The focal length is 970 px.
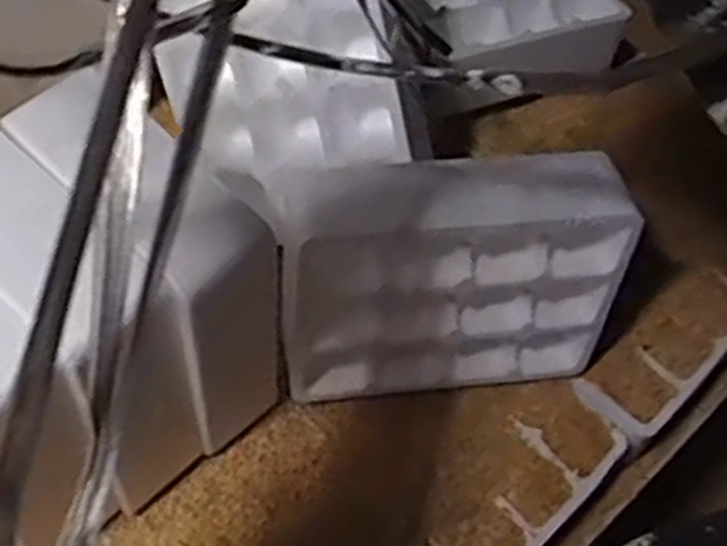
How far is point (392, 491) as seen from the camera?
29.13 inches

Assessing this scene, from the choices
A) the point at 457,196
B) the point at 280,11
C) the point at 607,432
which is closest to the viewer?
the point at 457,196

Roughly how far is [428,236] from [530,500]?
24.0 cm

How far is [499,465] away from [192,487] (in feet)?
0.781

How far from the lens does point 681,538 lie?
113.3 cm

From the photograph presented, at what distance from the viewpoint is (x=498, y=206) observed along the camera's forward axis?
0.658m

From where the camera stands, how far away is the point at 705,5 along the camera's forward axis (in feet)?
1.190

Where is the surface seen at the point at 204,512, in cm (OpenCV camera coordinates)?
(-11.8, 17.8, 72.1)

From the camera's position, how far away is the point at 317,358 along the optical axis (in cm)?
74.8

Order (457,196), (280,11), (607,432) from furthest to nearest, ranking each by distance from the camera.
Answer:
(607,432) > (280,11) > (457,196)

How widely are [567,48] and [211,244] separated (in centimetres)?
48.3

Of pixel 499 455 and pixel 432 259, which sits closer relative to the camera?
pixel 432 259

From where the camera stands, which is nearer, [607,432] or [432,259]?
[432,259]

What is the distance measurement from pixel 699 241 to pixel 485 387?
0.848ft

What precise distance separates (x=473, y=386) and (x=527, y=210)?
0.183 metres

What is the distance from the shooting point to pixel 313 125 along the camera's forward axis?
0.784 metres

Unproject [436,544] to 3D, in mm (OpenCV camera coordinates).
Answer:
(54, 202, 726)

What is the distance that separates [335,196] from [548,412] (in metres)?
0.280

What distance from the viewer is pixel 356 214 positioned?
0.637 metres

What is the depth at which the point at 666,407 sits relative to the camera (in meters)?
0.802

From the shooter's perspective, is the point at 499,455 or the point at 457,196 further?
the point at 499,455

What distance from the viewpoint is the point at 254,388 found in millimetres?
745

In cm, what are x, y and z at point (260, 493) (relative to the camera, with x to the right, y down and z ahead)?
(-7.8, 16.6, 73.0)
